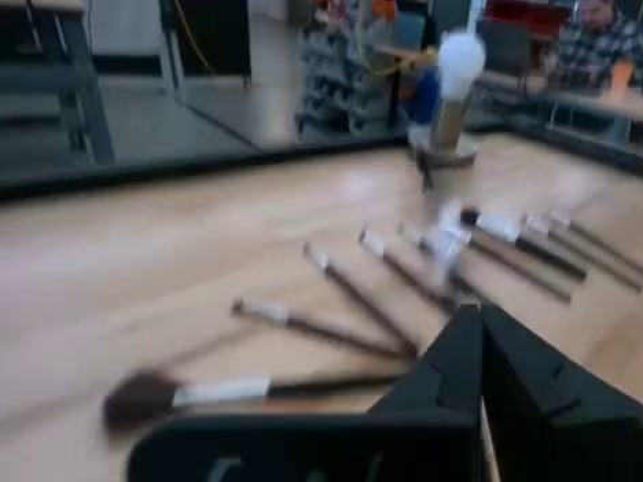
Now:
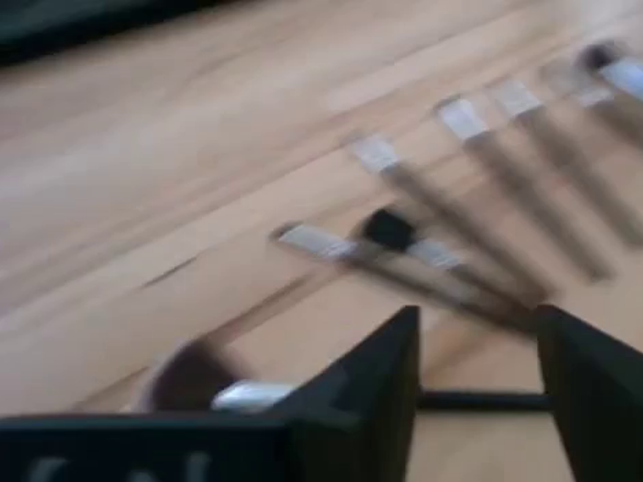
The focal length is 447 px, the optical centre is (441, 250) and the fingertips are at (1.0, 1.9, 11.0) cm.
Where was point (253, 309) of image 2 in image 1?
[199, 347]
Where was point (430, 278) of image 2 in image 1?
[345, 332]
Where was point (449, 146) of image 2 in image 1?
[364, 259]
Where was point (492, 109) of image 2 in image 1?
[397, 239]
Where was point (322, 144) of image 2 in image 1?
[277, 253]
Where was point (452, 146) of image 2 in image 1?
[366, 259]
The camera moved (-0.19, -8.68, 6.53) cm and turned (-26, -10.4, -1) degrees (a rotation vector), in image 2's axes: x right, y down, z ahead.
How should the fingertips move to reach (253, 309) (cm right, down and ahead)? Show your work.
Same point in image 1: (199, 347)
Lens distortion: small
Corrected for the turn = (199, 347) rotated by (26, 10.4, 1) degrees = (295, 137)
Disparity in y = 137 - 309 = -172 px
Pixels from centre = 137 - 250 = -113 px
Depth = (focal length * move down - pixels from centre * move ahead) / disparity = (447 * (-8.68) - (-113) * 6.53) / (-172) = (-3879.96 - (-737.89)) / (-172) = -3142.07 / (-172) = 18.3 cm
Right of the camera = (x - centre x) * depth / focal length = (253 - 441) * 18.3 / 447 = -7.7 cm
Down from the camera = (y - centre y) * depth / focal length = (309 - 250) * 18.3 / 447 = 2.4 cm
From the fingertips = (right, down, depth) - fingertips = (-7.7, 2.4, 18.3) - (1.0, 1.9, 11.0) = (-8.7, 0.5, 7.3) cm
Would closing now pinch that exact spot? no
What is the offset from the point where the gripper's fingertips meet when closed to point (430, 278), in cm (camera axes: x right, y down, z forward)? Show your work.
Same point in image 1: (345, 332)
Lens distortion: small
Corrected for the turn = (345, 332) rotated by (26, 10.4, 1) degrees = (428, 124)
Disparity in y = 124 - 278 = -154 px
Pixels from centre = 124 - 250 = -126 px
Depth = (focal length * move down - pixels from centre * move ahead) / disparity = (447 * (-8.68) - (-126) * 6.53) / (-154) = (-3879.96 - (-822.78)) / (-154) = -3057.18 / (-154) = 19.9 cm
Right of the camera = (x - centre x) * depth / focal length = (430 - 441) * 19.9 / 447 = -0.5 cm
Down from the camera = (y - centre y) * depth / focal length = (278 - 250) * 19.9 / 447 = 1.2 cm
From the fingertips = (right, down, depth) - fingertips = (-0.5, 1.2, 19.9) - (1.0, 1.9, 11.0) = (-1.5, -0.7, 8.9) cm
Would closing now pinch that exact spot? no
